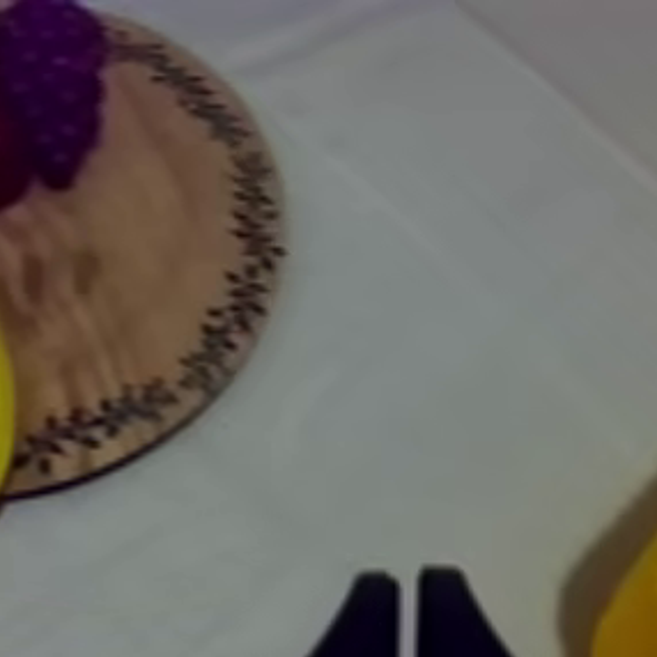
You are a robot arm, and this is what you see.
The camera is 0.35 metres above the work surface.
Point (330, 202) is 0.00 metres above the work surface.
